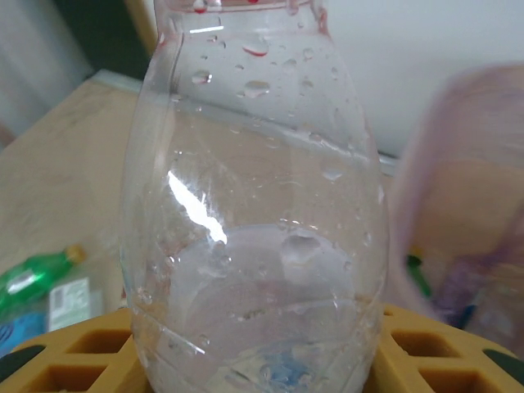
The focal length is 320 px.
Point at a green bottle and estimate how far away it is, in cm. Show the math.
Position in the image: (31, 278)
Edge pixels: (27, 258), (47, 291)
Apparent size = √((47 − 27)² + (291 − 258)²) = 39 px
Actual size ≈ 5.7 cm
Distance from the camera = focal length × actual size / apparent size = 320 × 5.7 / 39 = 46.8 cm
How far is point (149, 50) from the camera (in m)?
0.758
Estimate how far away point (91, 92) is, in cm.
78.1
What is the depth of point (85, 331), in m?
0.071
